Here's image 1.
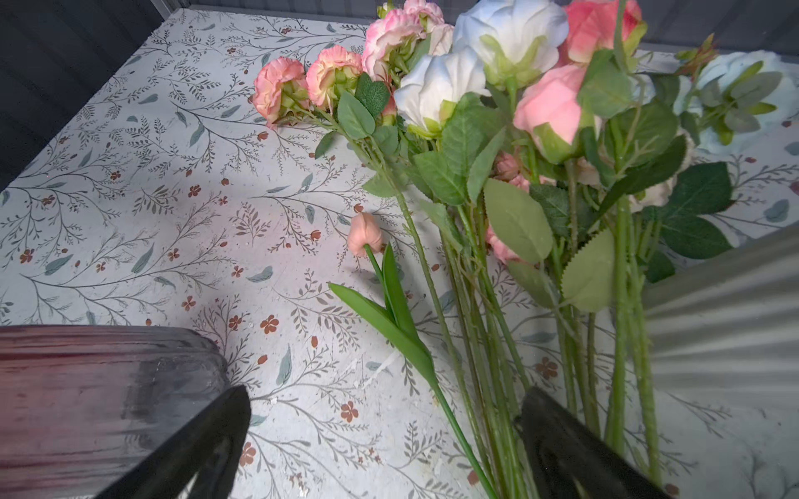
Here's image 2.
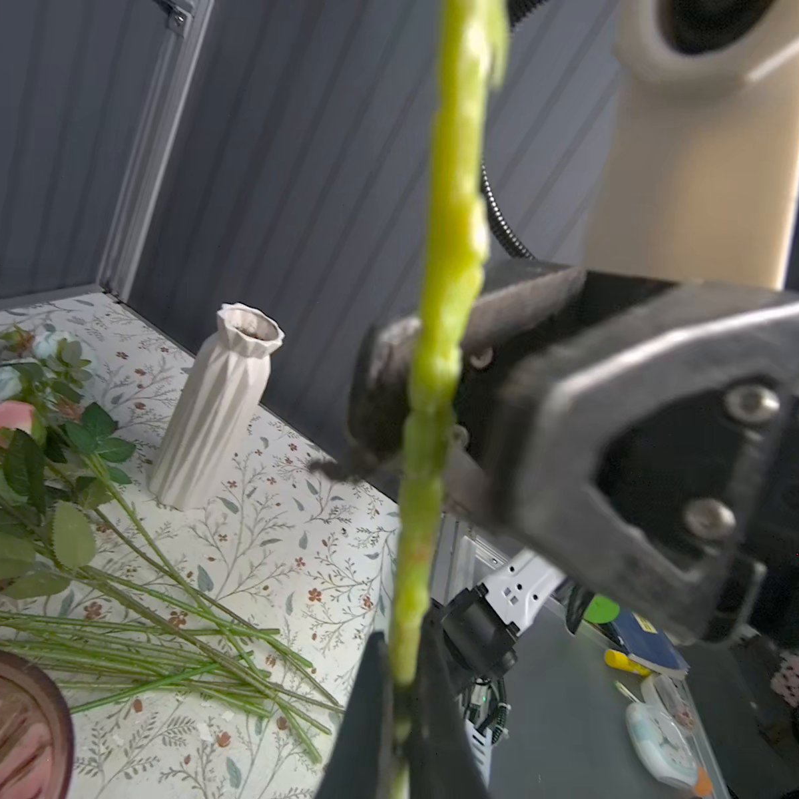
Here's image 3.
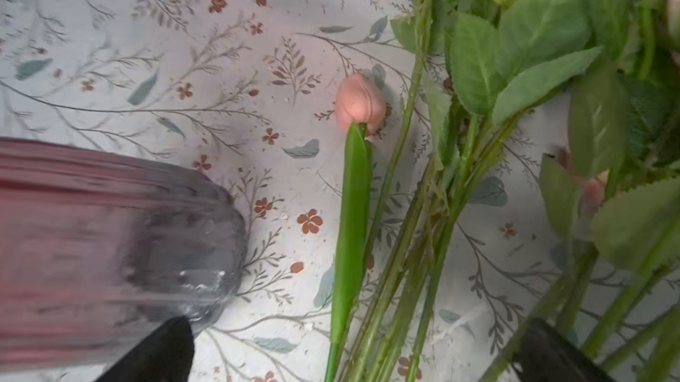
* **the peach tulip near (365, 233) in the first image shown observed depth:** 25.0 centimetres
